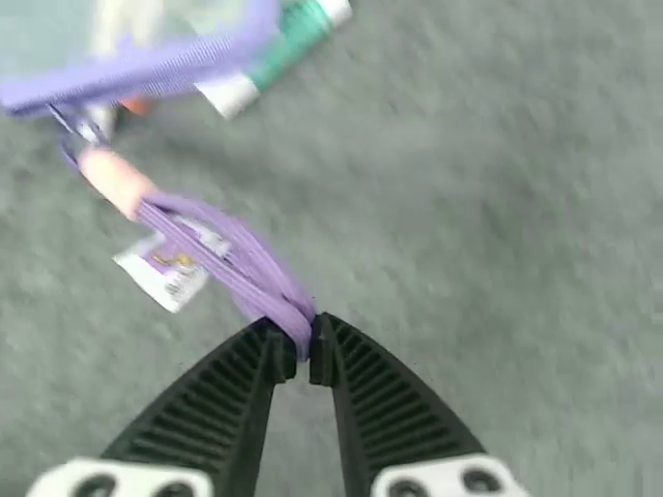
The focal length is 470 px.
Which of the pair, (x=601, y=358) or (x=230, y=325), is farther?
(x=601, y=358)

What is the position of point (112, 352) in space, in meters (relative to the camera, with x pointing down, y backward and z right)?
(0.053, -0.239, -0.117)

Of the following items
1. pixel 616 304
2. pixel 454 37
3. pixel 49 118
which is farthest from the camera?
pixel 616 304

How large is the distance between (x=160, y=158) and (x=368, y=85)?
11.4 centimetres

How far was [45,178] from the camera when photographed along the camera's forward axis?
0.225m

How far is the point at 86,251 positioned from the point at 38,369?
64 millimetres

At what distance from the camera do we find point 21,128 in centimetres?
22.1

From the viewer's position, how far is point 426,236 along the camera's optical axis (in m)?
0.265

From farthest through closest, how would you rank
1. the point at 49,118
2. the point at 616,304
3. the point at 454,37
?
the point at 616,304, the point at 454,37, the point at 49,118

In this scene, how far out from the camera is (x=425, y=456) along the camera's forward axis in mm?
82

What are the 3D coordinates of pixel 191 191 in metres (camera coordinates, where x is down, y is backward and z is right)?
(-0.030, -0.238, -0.077)

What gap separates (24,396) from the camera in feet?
0.765

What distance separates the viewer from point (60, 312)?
0.232 metres

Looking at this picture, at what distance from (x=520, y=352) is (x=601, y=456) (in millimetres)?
94

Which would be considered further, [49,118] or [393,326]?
[393,326]

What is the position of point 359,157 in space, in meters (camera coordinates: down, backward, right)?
(-0.050, -0.253, 0.010)

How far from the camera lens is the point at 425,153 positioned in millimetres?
260

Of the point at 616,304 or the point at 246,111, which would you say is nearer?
the point at 246,111

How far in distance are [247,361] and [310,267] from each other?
0.145 m

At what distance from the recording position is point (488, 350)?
27.8 centimetres

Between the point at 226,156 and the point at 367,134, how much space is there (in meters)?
0.076

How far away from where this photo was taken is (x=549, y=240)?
279 mm

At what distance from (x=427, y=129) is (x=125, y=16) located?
161 millimetres
